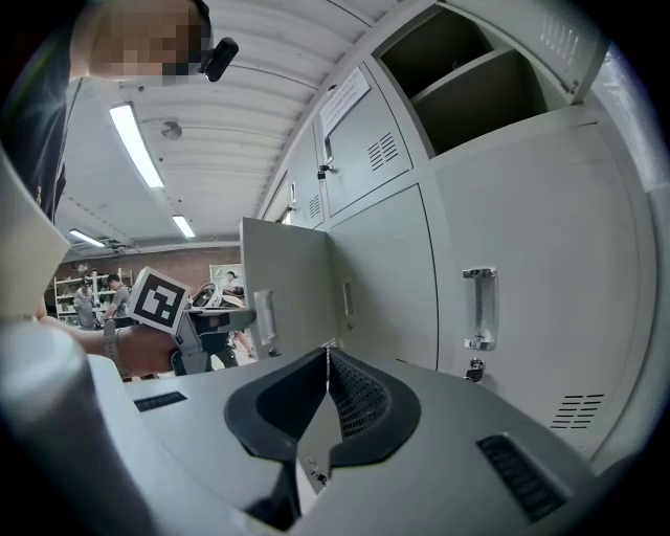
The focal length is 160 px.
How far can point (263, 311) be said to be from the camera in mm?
280

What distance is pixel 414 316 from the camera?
25.2 cm

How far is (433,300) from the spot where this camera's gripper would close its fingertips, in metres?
0.204

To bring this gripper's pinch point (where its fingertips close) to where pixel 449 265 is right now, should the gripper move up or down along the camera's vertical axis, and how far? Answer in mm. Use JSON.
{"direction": "up", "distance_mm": 61}

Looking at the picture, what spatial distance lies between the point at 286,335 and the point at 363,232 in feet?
0.911

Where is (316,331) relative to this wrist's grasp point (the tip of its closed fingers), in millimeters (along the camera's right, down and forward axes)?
(-30, 102, 282)

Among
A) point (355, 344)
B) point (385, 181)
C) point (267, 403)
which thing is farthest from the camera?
point (355, 344)

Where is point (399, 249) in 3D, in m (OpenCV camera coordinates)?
(0.122, -0.038, 0.268)

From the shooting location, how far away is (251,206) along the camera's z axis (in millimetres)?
3026

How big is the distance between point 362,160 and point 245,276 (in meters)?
0.349

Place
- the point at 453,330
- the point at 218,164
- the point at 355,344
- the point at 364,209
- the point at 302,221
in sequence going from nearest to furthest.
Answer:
the point at 453,330, the point at 364,209, the point at 355,344, the point at 302,221, the point at 218,164

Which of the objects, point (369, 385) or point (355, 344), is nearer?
point (369, 385)

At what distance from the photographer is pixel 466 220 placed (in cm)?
16.9

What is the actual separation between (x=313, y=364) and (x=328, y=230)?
403 mm

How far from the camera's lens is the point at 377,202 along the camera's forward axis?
0.296 meters

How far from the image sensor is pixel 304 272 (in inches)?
14.79

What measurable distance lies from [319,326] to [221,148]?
7.559 ft

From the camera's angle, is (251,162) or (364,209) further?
(251,162)

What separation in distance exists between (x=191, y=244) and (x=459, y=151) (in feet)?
16.940

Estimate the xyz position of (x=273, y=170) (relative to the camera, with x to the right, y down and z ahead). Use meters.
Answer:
(-0.860, -1.511, 2.051)

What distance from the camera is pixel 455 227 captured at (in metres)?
0.183

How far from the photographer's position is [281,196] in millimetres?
2419

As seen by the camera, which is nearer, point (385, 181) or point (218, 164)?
point (385, 181)

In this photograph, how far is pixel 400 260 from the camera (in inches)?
10.55

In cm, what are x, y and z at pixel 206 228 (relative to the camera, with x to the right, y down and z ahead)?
(-330.6, -112.5, 348.6)

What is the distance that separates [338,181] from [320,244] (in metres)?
0.179

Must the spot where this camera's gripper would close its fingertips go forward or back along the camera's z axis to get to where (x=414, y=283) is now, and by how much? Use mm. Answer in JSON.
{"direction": "forward", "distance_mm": 142}
